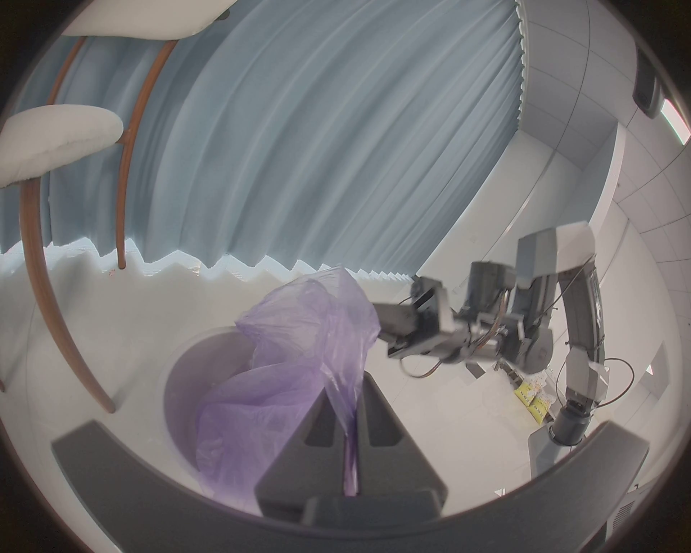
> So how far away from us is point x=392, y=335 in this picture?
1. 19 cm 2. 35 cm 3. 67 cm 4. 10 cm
1
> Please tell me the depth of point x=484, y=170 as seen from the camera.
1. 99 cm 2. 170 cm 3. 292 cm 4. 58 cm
2
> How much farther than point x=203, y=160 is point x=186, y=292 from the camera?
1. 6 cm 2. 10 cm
1
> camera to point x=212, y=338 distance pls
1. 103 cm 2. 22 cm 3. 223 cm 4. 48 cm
2
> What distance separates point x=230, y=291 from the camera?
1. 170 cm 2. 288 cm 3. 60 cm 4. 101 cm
3
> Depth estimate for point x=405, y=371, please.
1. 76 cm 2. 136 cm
1
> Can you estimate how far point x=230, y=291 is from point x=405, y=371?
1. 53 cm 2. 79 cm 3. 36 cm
2
